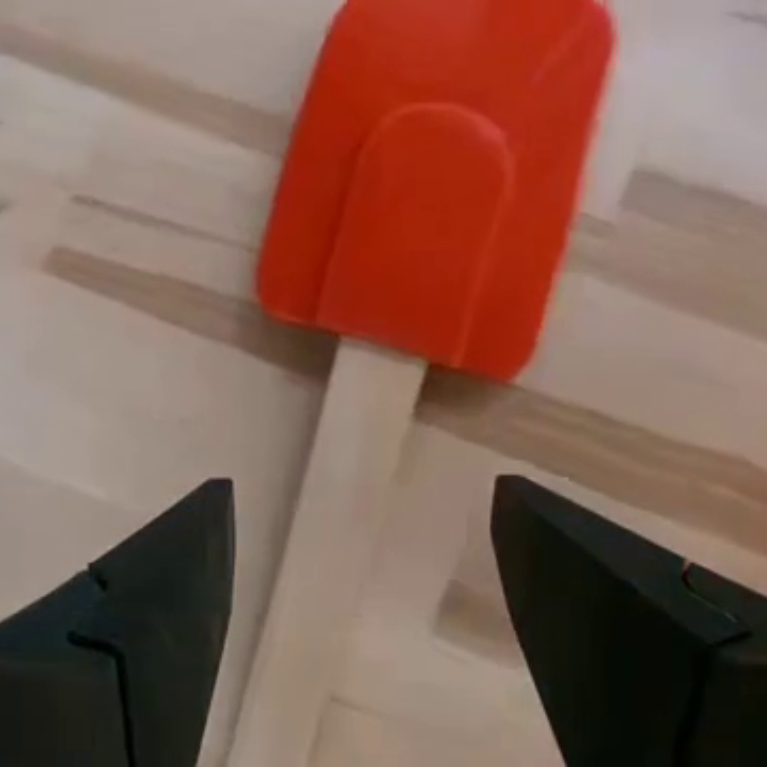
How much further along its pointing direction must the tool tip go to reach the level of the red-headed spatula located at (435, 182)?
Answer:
2.1 in
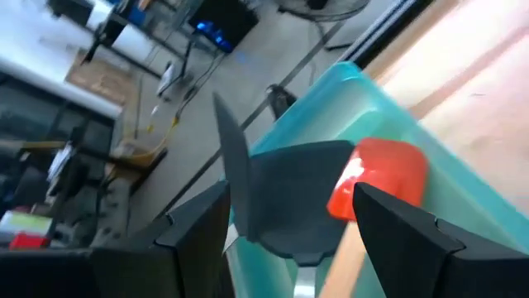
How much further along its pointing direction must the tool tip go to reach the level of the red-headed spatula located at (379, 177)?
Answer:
3.9 in
